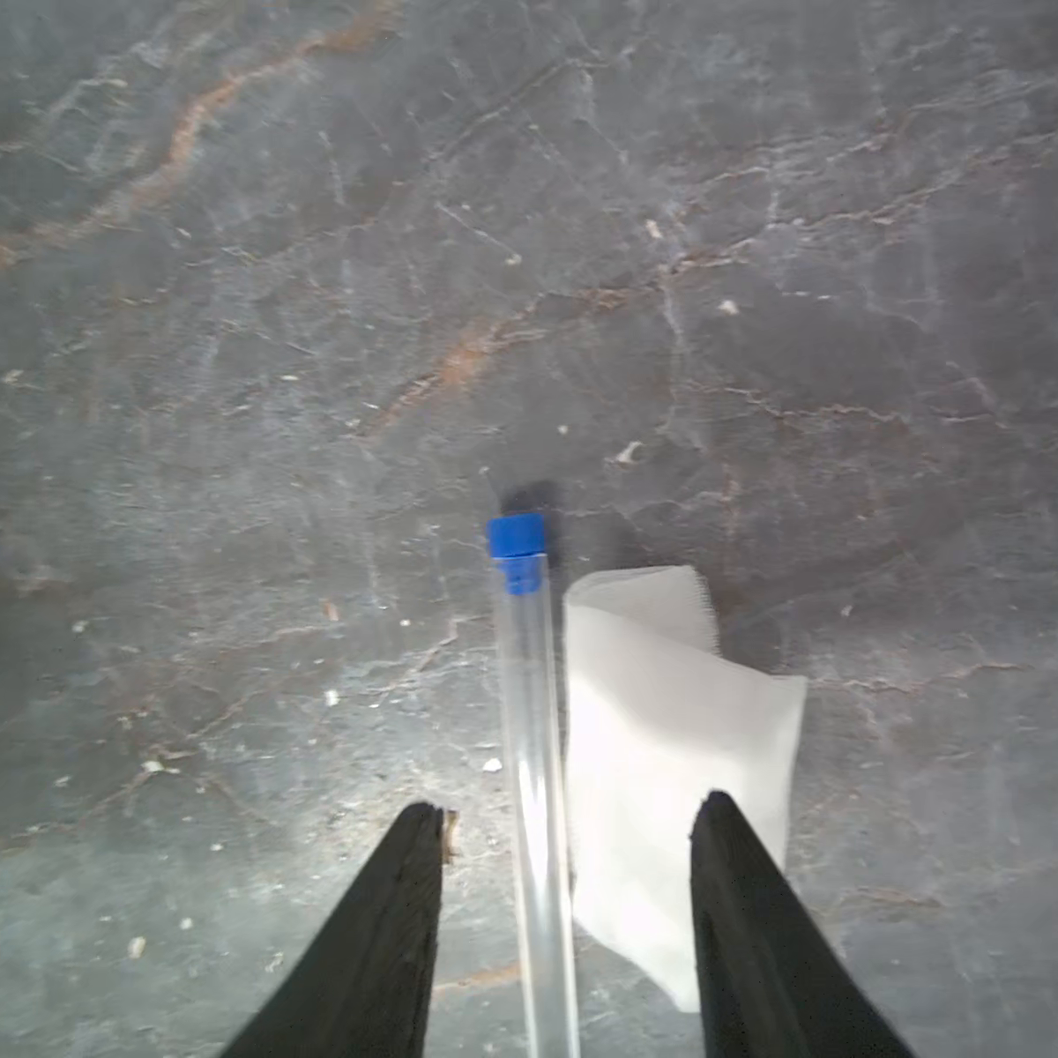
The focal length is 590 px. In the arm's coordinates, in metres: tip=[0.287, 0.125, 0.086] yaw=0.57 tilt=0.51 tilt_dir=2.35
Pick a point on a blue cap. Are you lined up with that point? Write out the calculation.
Blue cap: at (516, 531)
Going straight down, the gripper lands at: (592, 712)
Offset right in the image ≈ -0.022 m
Offset up in the image ≈ 0.049 m
Image right, in the arm's axes = (cos(yaw), sin(yaw)) = (cos(0.57), sin(0.57)) = (0.842, 0.540)
Image up, in the arm's axes = (-sin(yaw), cos(yaw)) = (-0.540, 0.842)
Move = offset right × image right + offset up × image up = -0.022 × (0.842, 0.540) + 0.049 × (-0.540, 0.842) = (-0.045, 0.029) m
New position = tip + move = (0.287, 0.125) + (-0.045, 0.029) = (0.242, 0.154) m
Distance to move = √((-0.045)² + 0.029²) = 0.054 m
Lined up (within 0.02 m)? 0.054 ≥ 0.02, so no
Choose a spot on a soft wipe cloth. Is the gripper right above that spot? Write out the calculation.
Soft wipe cloth: at (681, 725)
Going straight down, the gripper lands at: (592, 712)
Offset right in the image ≈ 0.025 m
Offset up in the image ≈ -0.002 m
Image right, in the arm's axes = (cos(yaw), sin(yaw)) = (cos(0.57), sin(0.57)) = (0.842, 0.540)
Image up, in the arm's axes = (-sin(yaw), cos(yaw)) = (-0.540, 0.842)
Move = offset right × image right + offset up × image up = 0.025 × (0.842, 0.540) + (-0.002) × (-0.540, 0.842) = (0.022, 0.012) m
New position = tip + move = (0.287, 0.125) + (0.022, 0.012) = (0.309, 0.137) m
Distance to move = √(0.022² + 0.012²) = 0.025 m
Lined up (within 0.02 m)? 0.025 ≥ 0.02, so no
